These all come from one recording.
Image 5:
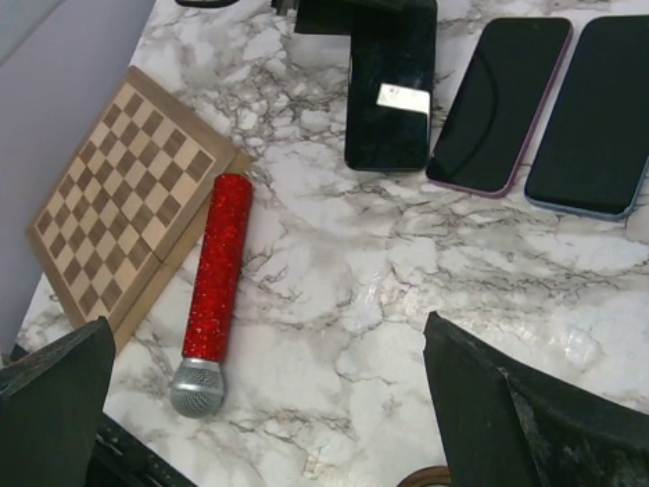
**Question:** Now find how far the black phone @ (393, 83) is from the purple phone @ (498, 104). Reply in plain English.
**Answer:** That's roughly 3.4 in.

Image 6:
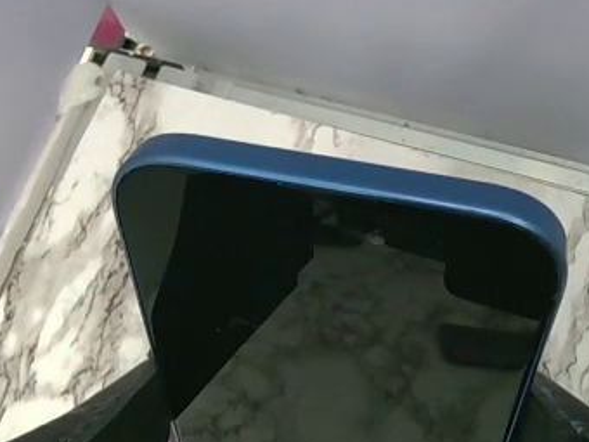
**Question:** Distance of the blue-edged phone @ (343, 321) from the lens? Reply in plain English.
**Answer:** Estimated at 4.3 in.

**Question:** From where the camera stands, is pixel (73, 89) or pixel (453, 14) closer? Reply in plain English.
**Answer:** That would be pixel (453, 14).

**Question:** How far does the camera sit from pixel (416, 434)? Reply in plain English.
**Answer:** Its depth is about 5.0 in.

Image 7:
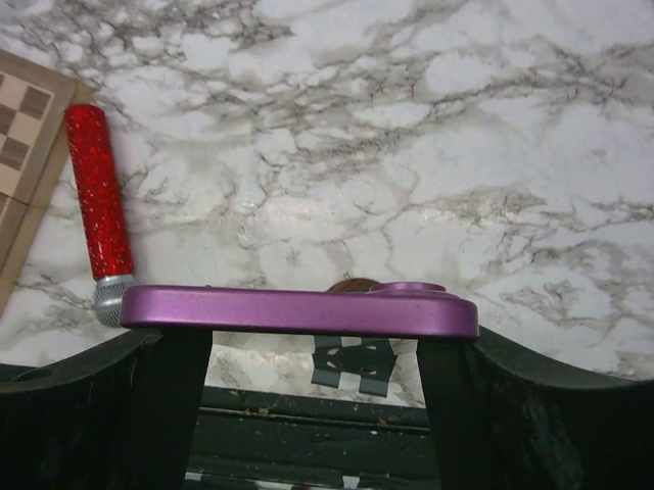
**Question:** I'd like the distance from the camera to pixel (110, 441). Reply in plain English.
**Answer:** Pixel (110, 441) sits about 3.0 in away.

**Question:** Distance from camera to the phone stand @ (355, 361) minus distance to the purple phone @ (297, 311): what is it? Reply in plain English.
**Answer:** About 12.0 in further away.

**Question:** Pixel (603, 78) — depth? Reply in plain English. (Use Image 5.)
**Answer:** Around 15.6 in.

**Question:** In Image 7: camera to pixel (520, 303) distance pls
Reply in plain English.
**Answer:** 15.2 in, roughly.

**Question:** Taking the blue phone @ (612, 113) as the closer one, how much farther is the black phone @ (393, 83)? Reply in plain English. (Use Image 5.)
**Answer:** 3.1 in.

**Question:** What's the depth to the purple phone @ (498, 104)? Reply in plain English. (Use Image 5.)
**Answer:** The purple phone @ (498, 104) sits about 17.1 in away.

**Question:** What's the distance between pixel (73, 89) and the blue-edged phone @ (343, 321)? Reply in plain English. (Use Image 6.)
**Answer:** 10.7 in or so.

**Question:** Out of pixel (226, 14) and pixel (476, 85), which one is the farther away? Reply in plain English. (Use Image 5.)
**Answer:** Pixel (226, 14), I'd say.

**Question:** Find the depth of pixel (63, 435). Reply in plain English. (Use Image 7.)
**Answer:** About 2.5 in from the camera.

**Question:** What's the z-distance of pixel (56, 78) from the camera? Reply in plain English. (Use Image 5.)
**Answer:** Depth: 29.3 in.

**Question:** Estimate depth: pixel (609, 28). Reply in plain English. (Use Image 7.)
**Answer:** Around 15.0 in.

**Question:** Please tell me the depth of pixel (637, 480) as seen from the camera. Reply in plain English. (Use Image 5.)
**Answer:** The camera is 2.4 in from pixel (637, 480).

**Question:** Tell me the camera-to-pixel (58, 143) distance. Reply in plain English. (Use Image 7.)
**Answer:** It's 17.0 in away.

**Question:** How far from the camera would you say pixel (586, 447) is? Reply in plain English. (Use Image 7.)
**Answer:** Looks like 2.1 in.

